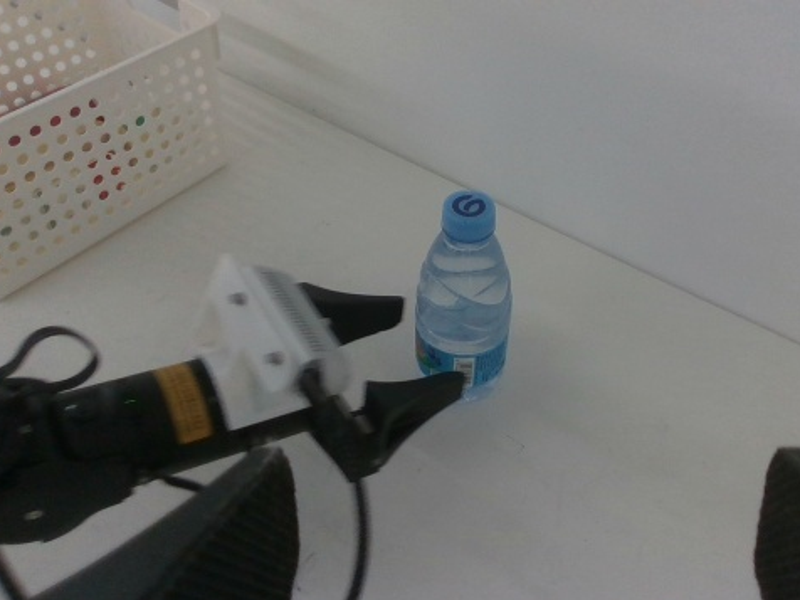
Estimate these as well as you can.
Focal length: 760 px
width across the blue cap (cm) = 3.0
the blue cap/the white perforated plastic basket closer to camera = blue cap
